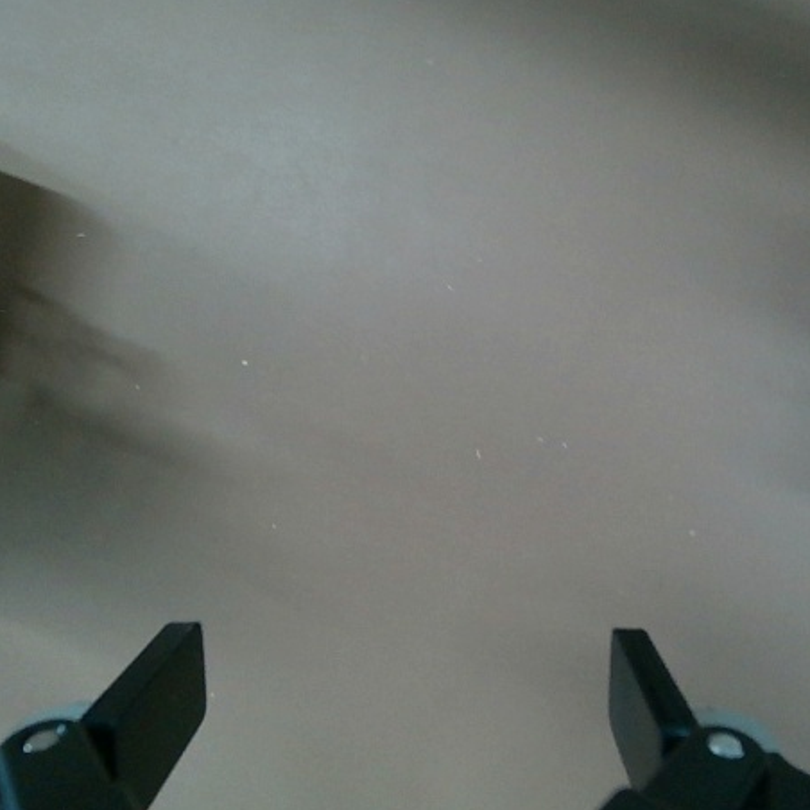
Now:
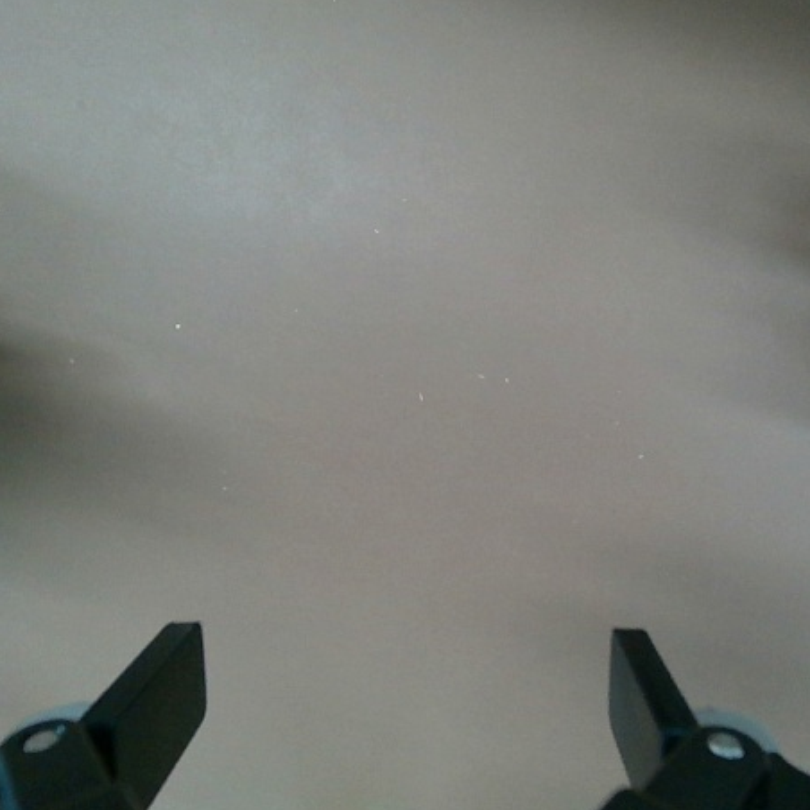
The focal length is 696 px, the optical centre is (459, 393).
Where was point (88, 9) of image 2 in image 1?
[192, 54]
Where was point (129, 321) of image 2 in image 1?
[198, 354]
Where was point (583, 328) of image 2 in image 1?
[644, 400]
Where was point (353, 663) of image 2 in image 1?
[384, 713]
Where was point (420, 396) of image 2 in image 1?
[476, 453]
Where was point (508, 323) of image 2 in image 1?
[570, 388]
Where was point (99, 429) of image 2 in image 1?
[157, 456]
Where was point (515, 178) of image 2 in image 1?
[589, 248]
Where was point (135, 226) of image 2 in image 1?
[213, 262]
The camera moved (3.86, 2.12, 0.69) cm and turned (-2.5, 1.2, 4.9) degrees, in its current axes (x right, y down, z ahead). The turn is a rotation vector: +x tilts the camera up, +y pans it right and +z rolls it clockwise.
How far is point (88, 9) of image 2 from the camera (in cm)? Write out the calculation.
Match in image 1: (192, 54)
Lens distortion: small
Corrected for the turn = (192, 54) rotated by (2.5, -1.2, -4.9) degrees = (139, 38)
Shift in x = 139 - 88 = 51 px
Pixels from centre = 139 - 459 = -320 px
Depth = (focal length × move right - pixels from centre × move ahead) / shift = (696 × 3.86 - (-320) × 0.69) / 51 = (2686.56 - (-220.8)) / 51 = 2907.36 / 51 = 57.0 cm
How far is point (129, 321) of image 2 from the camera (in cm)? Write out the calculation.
Match in image 1: (198, 354)
Lens distortion: small
Corrected for the turn = (198, 354) rotated by (2.5, -1.2, -4.9) degrees = (177, 346)
Shift in x = 177 - 129 = 48 px
Pixels from centre = 177 - 459 = -282 px
Depth = (focal length × move right - pixels from centre × move ahead) / shift = (696 × 3.86 - (-282) × 0.69) / 48 = (2686.56 - (-194.58)) / 48 = 2881.14 / 48 = 60.0 cm
